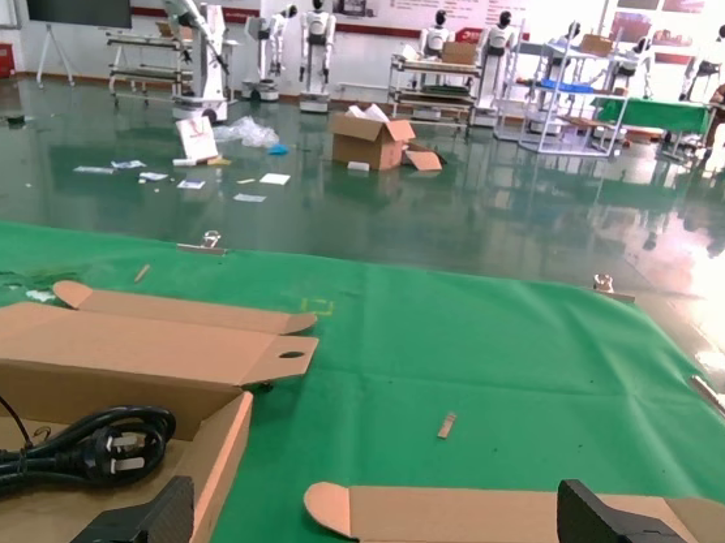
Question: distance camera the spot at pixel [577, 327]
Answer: 0.63 m

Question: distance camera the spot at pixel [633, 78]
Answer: 5.15 m

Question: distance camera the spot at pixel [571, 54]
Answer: 4.91 m

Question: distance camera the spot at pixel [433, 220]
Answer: 3.33 m

